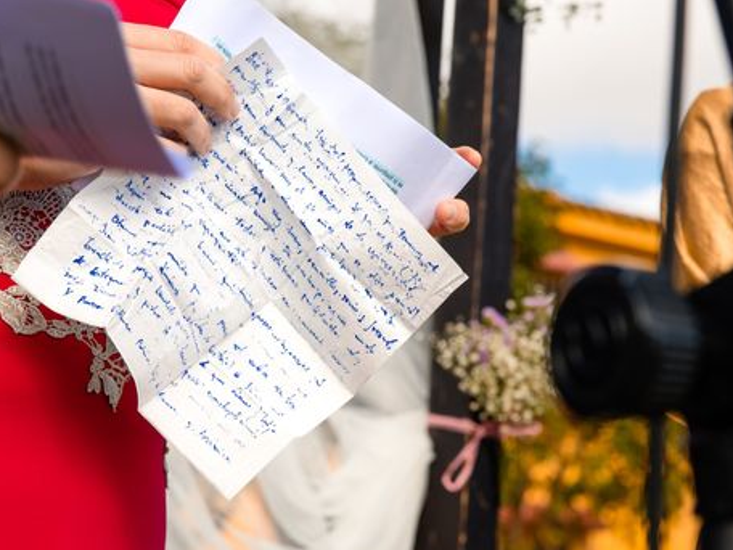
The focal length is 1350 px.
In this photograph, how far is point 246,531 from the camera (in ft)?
7.63

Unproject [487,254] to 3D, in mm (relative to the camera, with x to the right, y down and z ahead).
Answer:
(224, -37, 2509)

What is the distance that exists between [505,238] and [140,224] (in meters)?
1.55

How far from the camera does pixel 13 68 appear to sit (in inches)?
25.9

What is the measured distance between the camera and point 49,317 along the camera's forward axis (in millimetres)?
1085

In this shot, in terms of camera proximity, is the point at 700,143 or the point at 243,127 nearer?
the point at 243,127

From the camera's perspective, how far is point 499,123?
8.32ft

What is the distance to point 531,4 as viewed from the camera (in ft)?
8.37

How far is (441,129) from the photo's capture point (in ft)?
8.49

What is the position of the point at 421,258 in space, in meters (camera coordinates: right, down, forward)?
(0.04, -0.01, 1.09)

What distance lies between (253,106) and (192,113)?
0.09m

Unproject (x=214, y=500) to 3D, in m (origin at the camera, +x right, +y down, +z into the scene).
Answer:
(-0.26, 0.38, 2.29)

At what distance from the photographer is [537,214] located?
266 inches

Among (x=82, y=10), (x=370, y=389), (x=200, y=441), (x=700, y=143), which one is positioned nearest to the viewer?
(x=82, y=10)

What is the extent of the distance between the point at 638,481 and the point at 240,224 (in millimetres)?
10352

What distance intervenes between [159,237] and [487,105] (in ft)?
5.04

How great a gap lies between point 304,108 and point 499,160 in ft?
4.89

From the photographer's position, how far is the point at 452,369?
2.45 metres

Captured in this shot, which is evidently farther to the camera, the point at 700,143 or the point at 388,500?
the point at 388,500

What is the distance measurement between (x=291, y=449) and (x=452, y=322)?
0.40 m

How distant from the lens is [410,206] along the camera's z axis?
3.73 feet

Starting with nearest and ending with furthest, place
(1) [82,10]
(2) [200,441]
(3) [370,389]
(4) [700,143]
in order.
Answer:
(1) [82,10]
(2) [200,441]
(4) [700,143]
(3) [370,389]

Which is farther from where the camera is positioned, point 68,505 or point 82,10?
point 68,505
